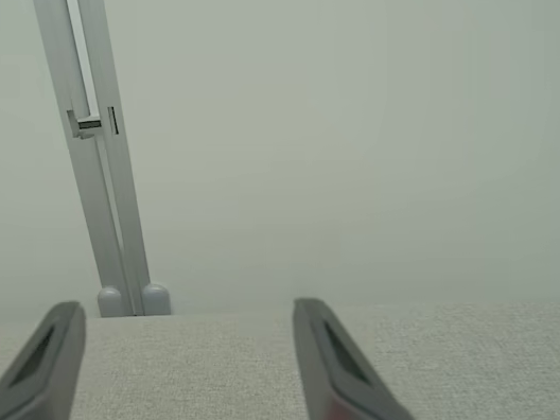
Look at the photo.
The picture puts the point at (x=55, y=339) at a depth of 3 inches.
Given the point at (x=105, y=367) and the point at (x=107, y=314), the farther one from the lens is the point at (x=107, y=314).
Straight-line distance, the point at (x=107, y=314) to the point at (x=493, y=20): 24 inches.
